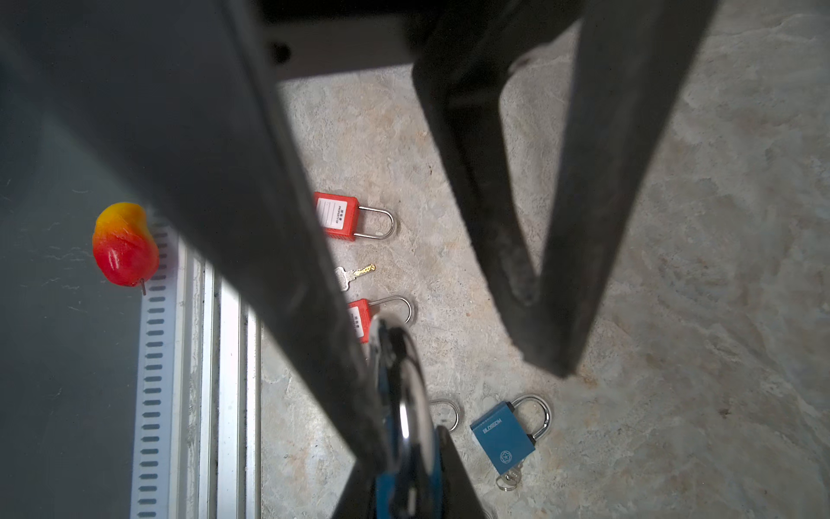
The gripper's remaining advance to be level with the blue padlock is 0.107 m.
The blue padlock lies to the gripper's right.
